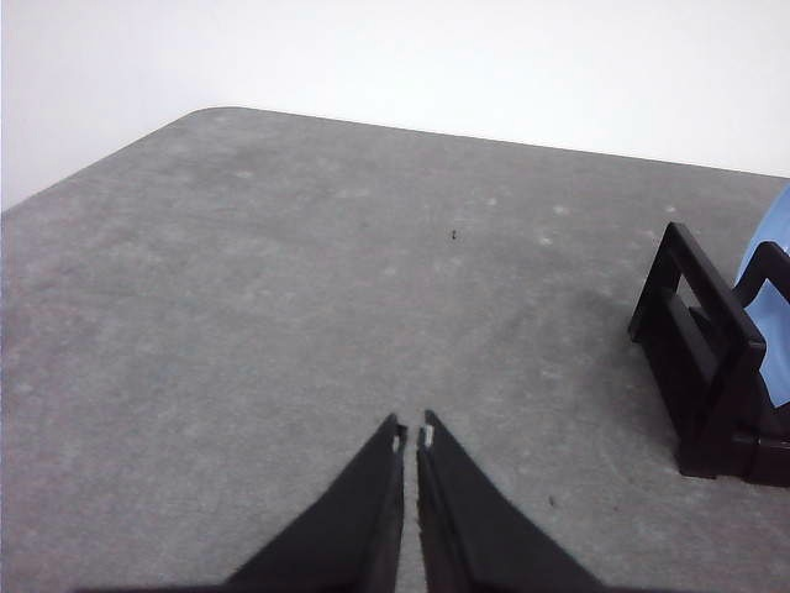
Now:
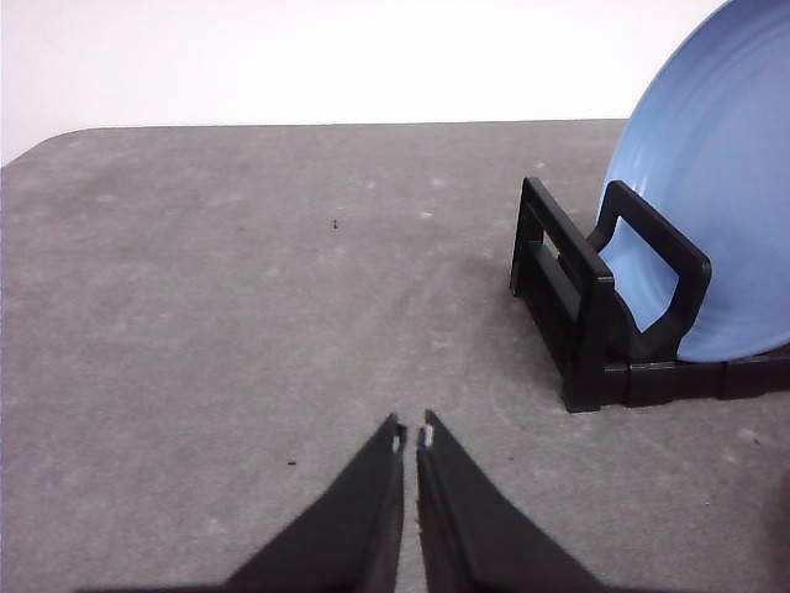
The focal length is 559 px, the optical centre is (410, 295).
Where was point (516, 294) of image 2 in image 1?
[635, 339]
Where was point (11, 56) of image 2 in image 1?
[179, 29]
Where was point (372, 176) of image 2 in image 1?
[494, 192]
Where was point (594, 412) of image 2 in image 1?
[709, 479]
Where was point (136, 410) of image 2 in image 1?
[255, 379]
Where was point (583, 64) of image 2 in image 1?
[732, 113]
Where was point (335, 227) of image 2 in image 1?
[453, 238]
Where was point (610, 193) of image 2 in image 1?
[760, 253]
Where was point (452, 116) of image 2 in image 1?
[581, 145]
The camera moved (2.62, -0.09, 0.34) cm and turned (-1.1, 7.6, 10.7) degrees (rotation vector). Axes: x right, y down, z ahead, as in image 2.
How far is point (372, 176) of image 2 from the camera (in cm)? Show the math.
In image 1: (494, 192)
Lens distortion: small
With the camera's turn undone = (494, 192) rotated by (1.1, -7.6, -10.7) degrees = (398, 175)
Disparity in x = 398 - 372 = 26 px
Pixels from centre = 398 - 410 = -12 px
Depth = (focal length × move right - pixels from centre × move ahead) / disparity = (559 × 2.62 - (-12) × 0.34) / 26 = (1464.58 - (-4.08)) / 26 = 1468.66 / 26 = 56.5 cm
